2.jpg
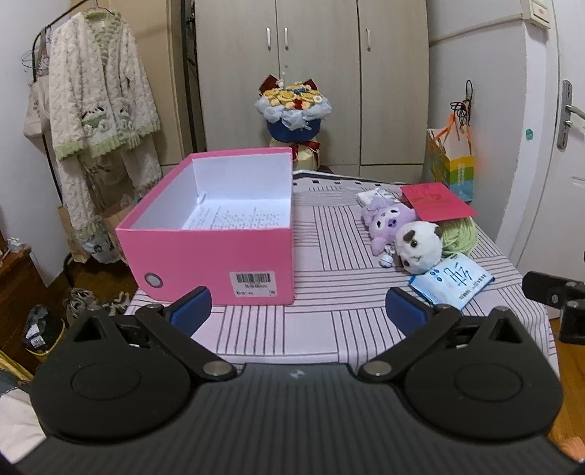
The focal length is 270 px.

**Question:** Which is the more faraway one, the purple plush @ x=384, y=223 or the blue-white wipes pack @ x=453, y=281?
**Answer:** purple plush

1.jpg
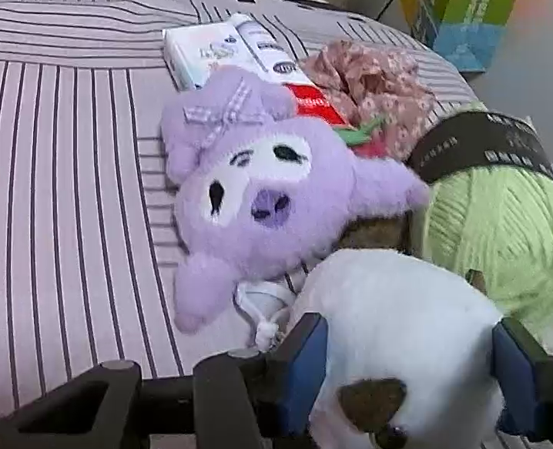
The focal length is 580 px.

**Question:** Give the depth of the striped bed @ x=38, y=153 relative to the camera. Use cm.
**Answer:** 25.5

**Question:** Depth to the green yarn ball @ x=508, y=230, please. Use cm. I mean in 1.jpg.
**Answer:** 21.7

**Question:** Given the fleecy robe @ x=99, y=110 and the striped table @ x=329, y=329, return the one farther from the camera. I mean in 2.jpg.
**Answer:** fleecy robe

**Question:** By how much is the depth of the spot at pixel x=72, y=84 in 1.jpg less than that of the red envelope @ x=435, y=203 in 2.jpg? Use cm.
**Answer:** 11.1

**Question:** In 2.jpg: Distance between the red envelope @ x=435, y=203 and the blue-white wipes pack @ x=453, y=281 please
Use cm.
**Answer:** 14.5

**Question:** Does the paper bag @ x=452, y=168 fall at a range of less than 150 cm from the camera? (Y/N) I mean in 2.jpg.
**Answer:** Y

